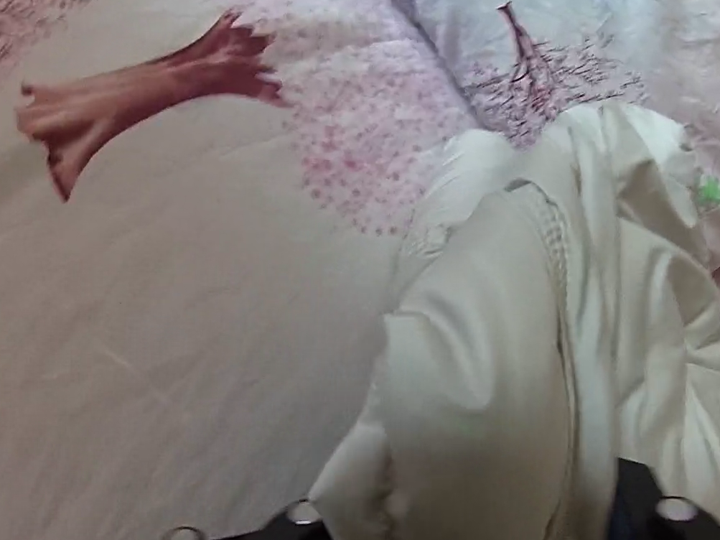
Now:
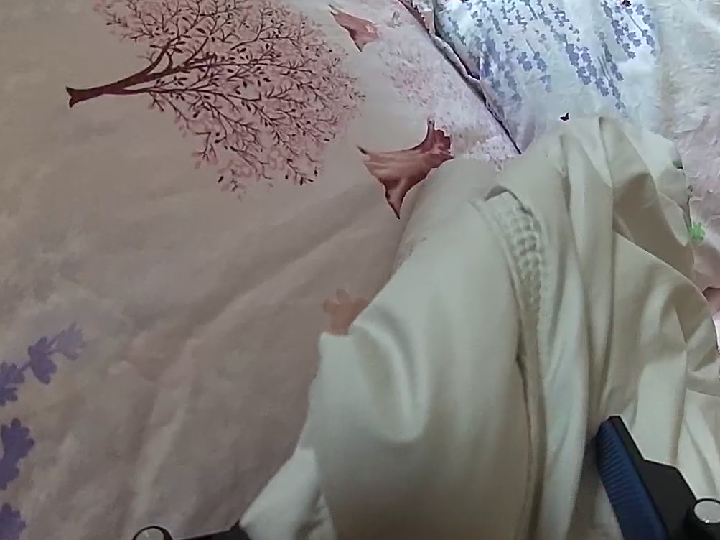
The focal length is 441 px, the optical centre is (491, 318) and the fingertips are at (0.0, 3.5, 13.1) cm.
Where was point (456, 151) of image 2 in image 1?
[283, 56]
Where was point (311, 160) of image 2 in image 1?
out of view
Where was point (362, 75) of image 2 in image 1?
out of view
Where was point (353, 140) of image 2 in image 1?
[21, 75]
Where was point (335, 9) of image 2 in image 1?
out of view
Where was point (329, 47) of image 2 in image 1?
out of view
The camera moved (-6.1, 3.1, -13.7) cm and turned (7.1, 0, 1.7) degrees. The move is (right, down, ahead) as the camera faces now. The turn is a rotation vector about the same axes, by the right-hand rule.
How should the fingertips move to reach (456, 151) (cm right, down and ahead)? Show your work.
Match in image 1: (283, 56)
Lens distortion: too large to triangulate
Estimated depth ≈ 28.8 cm
Right of the camera ≈ -2.4 cm
Down from the camera ≈ -11.6 cm
Offset = (right, down, depth) − fingertips = (-2.4, -11.6, 28.8) − (0.0, 3.5, 13.1) = (-2.4, -15.1, 15.7) cm
Between the fingers? no
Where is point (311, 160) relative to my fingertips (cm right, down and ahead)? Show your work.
Match in image 1: out of view, so can't triangulate
Estimated depth ≈ 16.7 cm
Right of the camera ≈ -7.6 cm
Down from the camera ≈ -6.7 cm
Offset = (right, down, depth) − fingertips = (-7.6, -6.7, 16.7) − (0.0, 3.5, 13.1) = (-7.6, -10.2, 3.6) cm
Between the fingers? no
